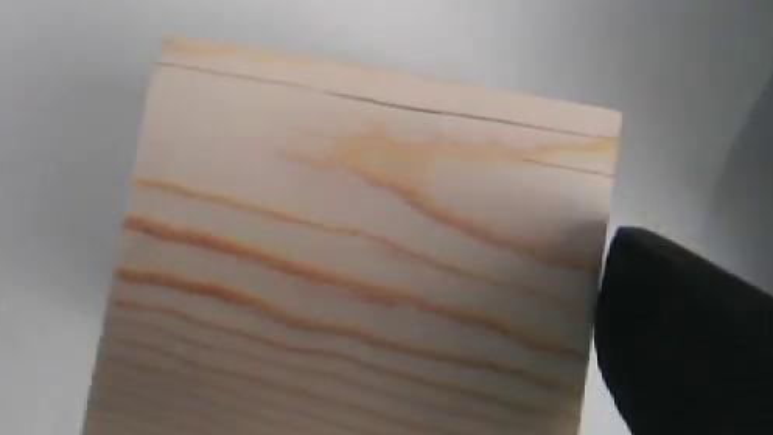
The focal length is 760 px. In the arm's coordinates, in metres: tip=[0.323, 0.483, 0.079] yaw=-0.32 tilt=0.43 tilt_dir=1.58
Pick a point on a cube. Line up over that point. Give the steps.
Cube: pixel (364, 277)
Going straight down, the gripper lands at: (294, 320)
Offset right in the image ≈ 0.011 m
Offset up in the image ≈ 0.008 m
Image right, in the arm's axes = (cos(yaw), sin(yaw)) = (cos(-0.32), sin(-0.32)) = (0.949, -0.315)
Image up, in the arm's axes = (-sin(yaw), cos(yaw)) = (0.315, 0.949)
Move = offset right × image right + offset up × image up = 0.011 × (0.949, -0.315) + 0.008 × (0.315, 0.949) = (0.013, 0.004) m
Goal = tip + move = (0.323, 0.483) + (0.013, 0.004) = (0.336, 0.487) m
Distance to move = √(0.013² + 0.004²) = 0.014 m
Already lined up (within 0.02 m)? 0.014 < 0.02, so yes
